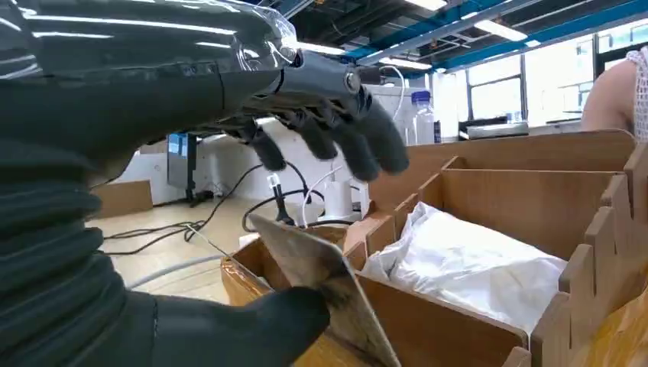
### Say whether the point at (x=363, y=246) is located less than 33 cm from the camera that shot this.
yes

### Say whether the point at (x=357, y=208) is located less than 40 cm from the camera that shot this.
no

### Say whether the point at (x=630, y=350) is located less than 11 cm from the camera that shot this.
no

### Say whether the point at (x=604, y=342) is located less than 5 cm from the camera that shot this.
no

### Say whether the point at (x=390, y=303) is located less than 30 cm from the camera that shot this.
yes

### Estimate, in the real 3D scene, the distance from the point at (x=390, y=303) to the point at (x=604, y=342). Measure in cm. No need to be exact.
about 8 cm

